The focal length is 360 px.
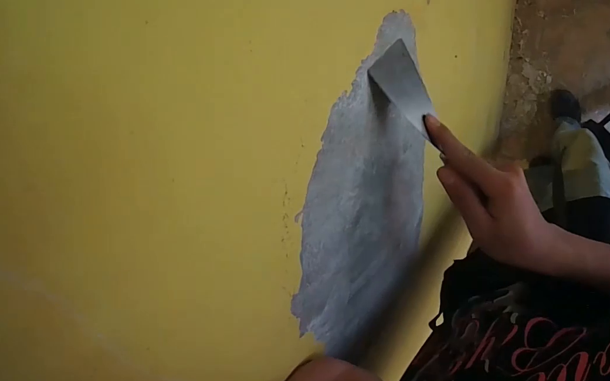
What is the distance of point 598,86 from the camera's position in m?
0.916

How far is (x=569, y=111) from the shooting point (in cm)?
101.4

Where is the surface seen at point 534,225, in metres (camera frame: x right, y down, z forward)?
(0.191, 0.035, 0.260)

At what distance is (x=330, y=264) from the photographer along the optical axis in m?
0.268

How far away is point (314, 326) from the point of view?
26.9 cm

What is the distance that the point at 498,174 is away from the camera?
259 mm

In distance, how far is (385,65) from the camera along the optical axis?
9.91 inches

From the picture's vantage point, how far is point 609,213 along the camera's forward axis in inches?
13.93

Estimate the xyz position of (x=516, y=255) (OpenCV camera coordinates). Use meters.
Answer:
(0.176, 0.061, 0.267)

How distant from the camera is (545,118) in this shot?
1.081m

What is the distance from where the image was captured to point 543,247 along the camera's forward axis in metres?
0.256

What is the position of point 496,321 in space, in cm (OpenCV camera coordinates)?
(17.2, 13.0, 28.9)
